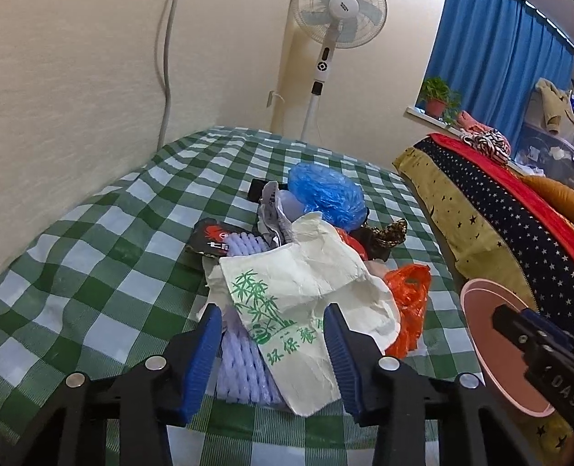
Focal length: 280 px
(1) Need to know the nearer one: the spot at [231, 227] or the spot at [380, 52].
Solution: spot at [231, 227]
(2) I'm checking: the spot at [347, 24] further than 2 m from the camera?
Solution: no
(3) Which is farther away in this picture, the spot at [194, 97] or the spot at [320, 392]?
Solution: spot at [194, 97]
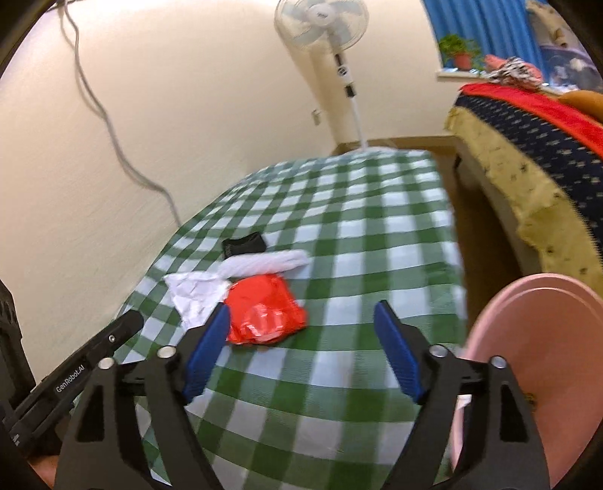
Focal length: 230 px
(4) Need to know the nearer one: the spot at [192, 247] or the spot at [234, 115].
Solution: spot at [192, 247]
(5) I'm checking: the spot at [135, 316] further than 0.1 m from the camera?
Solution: yes
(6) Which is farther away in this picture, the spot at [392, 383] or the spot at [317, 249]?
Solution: spot at [317, 249]
